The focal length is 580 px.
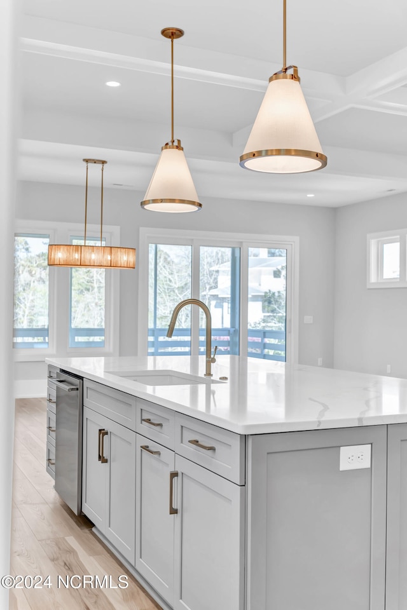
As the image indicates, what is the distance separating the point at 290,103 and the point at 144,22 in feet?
6.61

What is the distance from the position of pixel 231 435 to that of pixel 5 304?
59.2 inches

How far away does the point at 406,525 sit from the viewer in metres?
1.97

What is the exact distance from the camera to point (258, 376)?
119 inches

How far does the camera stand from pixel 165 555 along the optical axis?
2215mm

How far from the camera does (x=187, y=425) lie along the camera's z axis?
6.85ft

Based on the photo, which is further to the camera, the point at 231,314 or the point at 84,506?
the point at 231,314

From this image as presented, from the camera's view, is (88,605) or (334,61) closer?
(88,605)

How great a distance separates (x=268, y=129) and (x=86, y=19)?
2177 mm

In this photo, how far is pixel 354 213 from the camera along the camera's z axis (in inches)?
338

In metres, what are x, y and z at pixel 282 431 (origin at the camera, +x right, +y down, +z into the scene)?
(0.24, 0.39, 1.77)

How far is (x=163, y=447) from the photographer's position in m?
2.26

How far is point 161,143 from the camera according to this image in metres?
5.79

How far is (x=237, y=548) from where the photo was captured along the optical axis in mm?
1743

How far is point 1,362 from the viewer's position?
31 centimetres

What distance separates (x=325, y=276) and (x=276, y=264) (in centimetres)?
86

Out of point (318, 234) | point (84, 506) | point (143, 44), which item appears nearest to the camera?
point (84, 506)

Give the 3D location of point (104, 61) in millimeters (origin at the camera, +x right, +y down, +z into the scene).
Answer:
(-685, -1684, 4000)

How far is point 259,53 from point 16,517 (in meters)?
3.44

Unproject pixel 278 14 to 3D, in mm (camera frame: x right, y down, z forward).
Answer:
(461, -1795, 3564)

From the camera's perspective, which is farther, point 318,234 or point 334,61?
point 318,234

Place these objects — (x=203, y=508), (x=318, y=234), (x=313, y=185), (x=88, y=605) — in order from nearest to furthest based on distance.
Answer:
(x=203, y=508) < (x=88, y=605) < (x=313, y=185) < (x=318, y=234)

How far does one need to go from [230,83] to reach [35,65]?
58.3 inches
